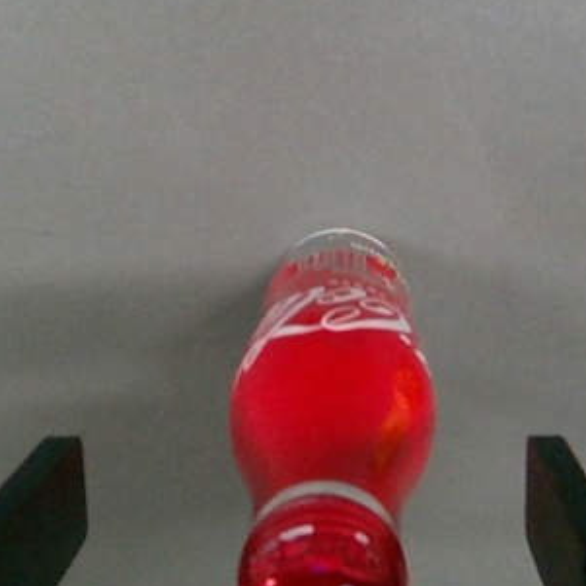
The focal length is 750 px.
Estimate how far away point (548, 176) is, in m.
0.289
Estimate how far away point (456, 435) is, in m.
0.305
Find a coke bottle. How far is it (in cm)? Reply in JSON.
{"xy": [331, 396], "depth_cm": 15.5}
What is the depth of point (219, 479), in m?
0.307
